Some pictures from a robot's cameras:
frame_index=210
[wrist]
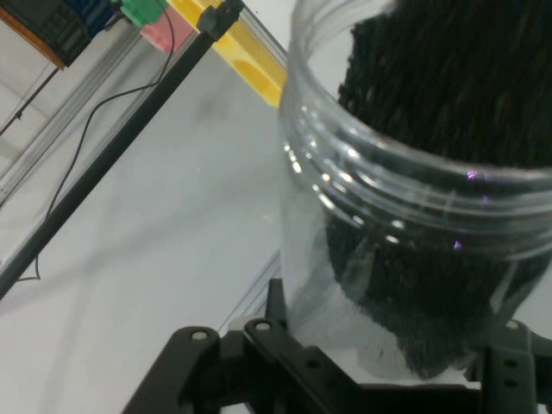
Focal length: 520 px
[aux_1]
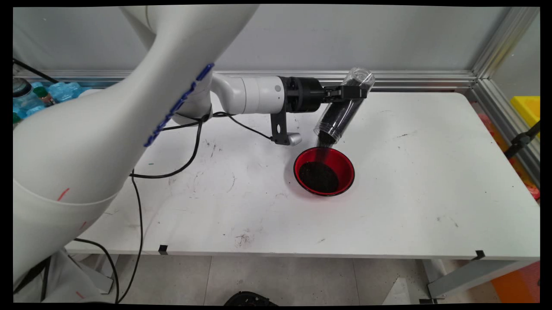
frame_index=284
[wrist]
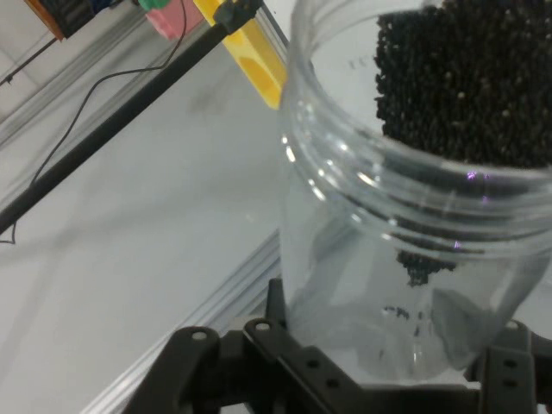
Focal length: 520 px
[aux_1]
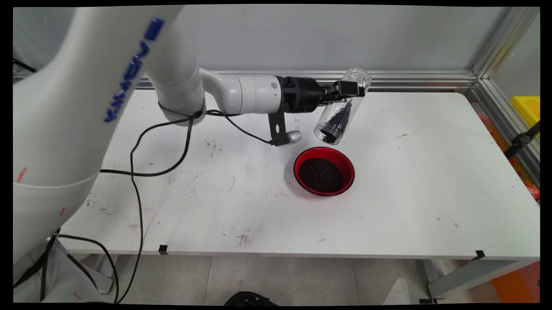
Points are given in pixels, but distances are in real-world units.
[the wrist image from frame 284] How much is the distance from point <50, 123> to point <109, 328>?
2.13 metres.
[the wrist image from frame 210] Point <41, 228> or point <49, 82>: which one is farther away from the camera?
Point <49, 82>.
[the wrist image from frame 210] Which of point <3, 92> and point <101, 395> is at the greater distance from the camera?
Point <3, 92>.
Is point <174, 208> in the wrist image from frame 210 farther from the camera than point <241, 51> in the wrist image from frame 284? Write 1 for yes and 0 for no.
1
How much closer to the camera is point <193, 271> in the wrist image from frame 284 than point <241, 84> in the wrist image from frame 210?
0.55 metres.
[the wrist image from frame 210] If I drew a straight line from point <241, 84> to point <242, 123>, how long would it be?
0.23 metres.
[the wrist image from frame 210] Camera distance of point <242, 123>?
1.54 metres.
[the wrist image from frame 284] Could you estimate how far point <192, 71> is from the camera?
2.03 metres.
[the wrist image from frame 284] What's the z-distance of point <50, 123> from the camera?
2.96 metres.
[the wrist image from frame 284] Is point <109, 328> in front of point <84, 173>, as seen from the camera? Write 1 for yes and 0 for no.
1
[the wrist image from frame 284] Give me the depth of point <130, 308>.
1.19 metres.
